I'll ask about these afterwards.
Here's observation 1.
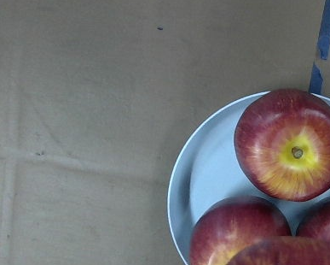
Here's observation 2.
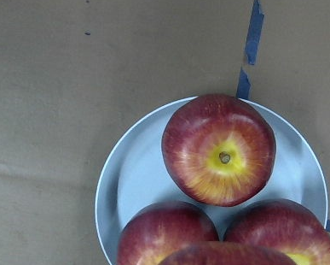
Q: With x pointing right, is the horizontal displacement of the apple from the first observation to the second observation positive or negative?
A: Negative
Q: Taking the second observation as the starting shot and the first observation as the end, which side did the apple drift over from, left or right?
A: Left
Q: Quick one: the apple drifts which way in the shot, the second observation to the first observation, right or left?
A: Right
